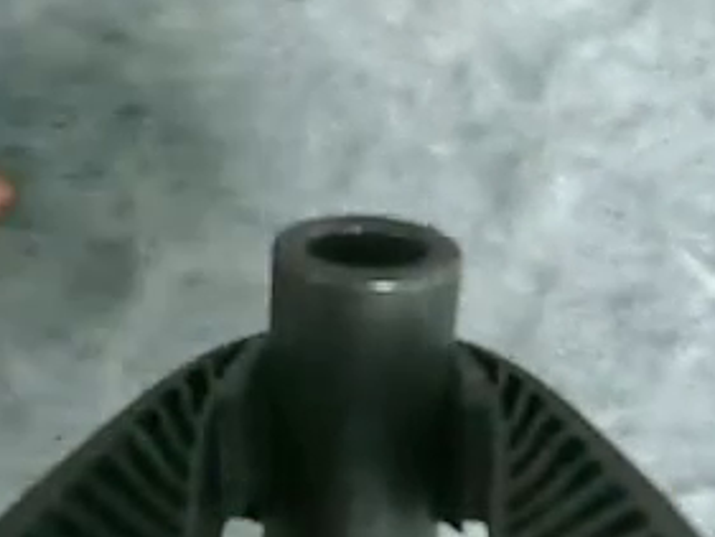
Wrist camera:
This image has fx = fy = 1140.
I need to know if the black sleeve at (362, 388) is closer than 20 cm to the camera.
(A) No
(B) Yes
(B)
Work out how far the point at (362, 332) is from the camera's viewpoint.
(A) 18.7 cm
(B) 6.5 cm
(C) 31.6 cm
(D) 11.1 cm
(D)
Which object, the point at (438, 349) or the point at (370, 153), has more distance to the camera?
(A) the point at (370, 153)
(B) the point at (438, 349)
(A)
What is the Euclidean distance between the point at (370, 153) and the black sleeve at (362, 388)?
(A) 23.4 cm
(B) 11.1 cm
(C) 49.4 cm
(B)
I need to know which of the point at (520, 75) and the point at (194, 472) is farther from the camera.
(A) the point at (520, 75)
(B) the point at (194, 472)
(A)
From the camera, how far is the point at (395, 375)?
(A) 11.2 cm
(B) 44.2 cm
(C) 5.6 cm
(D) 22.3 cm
(A)
